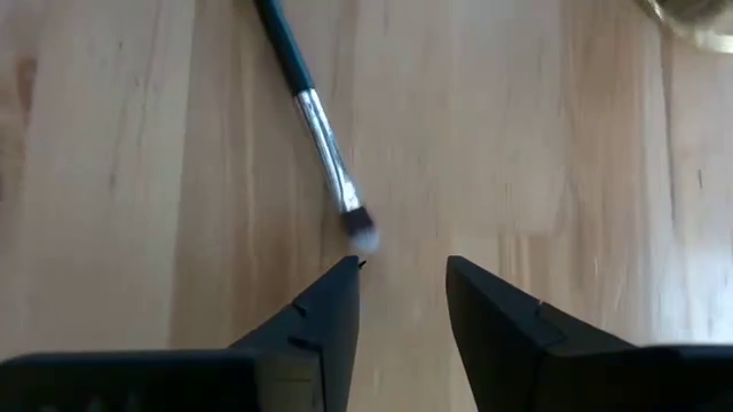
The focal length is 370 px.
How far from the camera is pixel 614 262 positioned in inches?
5.28

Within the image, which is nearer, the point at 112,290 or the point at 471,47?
the point at 112,290

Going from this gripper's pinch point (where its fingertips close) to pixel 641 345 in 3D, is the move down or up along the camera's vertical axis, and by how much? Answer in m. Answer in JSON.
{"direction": "down", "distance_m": 0.031}

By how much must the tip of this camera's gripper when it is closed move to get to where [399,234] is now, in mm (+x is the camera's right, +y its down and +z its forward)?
(-2, -9, 15)

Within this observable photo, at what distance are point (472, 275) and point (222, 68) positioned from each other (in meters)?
0.10

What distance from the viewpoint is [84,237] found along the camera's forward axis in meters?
0.11

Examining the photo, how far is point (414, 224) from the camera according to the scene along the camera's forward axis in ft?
0.41

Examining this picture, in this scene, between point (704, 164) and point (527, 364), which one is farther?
point (704, 164)

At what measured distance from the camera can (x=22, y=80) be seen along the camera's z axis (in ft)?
0.37

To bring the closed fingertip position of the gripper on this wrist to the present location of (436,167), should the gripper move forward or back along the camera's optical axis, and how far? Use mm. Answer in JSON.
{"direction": "forward", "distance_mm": 19}

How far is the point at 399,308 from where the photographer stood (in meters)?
0.12

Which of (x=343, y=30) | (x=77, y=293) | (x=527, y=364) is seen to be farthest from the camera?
(x=343, y=30)

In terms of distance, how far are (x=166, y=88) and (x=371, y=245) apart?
0.273 feet

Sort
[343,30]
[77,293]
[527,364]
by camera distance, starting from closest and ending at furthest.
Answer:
[527,364] < [77,293] < [343,30]

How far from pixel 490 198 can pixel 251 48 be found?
96mm

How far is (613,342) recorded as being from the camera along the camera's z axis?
61 millimetres

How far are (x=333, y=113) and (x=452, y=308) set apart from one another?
7.3cm

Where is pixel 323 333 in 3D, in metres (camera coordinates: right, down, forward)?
(-0.008, 0.021, 0.062)

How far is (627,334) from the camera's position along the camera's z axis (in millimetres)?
132

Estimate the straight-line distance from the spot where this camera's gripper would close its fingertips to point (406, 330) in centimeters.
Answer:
2.5

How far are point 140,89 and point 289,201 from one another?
59mm

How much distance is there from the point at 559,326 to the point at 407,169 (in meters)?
0.07

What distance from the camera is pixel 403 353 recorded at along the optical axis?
120 millimetres

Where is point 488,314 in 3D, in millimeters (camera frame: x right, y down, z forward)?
(24, 22, 77)

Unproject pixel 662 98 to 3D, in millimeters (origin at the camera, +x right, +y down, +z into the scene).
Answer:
(114, -43, 145)

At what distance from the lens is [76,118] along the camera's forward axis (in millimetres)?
114

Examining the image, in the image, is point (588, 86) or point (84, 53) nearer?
point (84, 53)
